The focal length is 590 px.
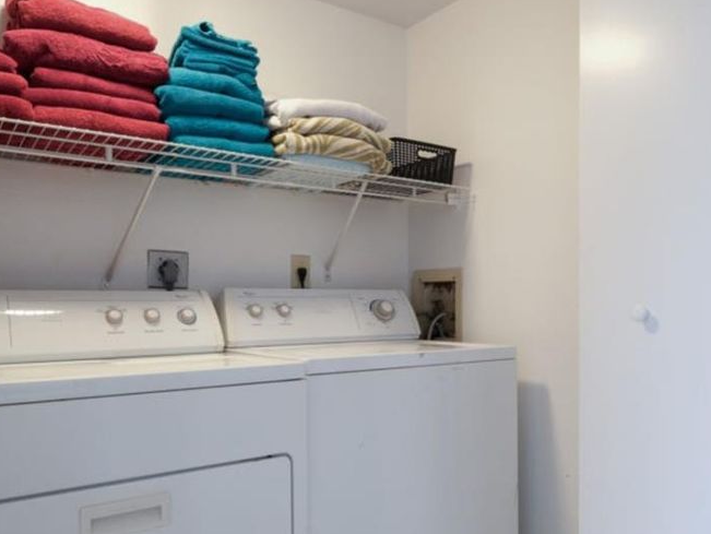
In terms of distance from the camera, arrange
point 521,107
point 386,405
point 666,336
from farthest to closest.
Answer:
point 521,107, point 386,405, point 666,336

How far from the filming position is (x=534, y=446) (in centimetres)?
187

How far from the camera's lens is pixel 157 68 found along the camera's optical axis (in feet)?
5.18

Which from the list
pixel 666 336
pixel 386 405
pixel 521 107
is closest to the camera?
pixel 666 336

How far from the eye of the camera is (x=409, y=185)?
206 centimetres

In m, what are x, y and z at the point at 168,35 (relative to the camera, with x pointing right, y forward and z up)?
(-0.59, 1.93, 0.72)

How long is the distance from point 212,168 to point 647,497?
4.73 ft

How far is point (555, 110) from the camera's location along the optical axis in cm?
186

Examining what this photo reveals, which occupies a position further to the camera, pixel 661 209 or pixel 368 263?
pixel 368 263

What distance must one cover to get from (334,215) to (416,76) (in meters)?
0.69

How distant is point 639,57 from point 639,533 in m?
1.10

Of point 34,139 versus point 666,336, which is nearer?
point 666,336

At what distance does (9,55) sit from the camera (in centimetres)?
150

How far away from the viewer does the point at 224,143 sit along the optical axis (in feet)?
5.29

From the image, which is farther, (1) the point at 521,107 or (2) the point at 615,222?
(1) the point at 521,107

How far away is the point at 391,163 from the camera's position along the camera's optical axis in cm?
208

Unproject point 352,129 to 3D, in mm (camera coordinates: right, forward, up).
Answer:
(-8, 1776, 404)

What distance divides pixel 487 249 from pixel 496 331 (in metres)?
0.29

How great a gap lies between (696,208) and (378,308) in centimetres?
111

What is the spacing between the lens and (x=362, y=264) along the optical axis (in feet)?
7.51

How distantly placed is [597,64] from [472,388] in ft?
2.98

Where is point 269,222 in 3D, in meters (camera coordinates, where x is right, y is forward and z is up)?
(-0.30, 2.08, 0.15)

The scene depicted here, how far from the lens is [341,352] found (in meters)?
1.63
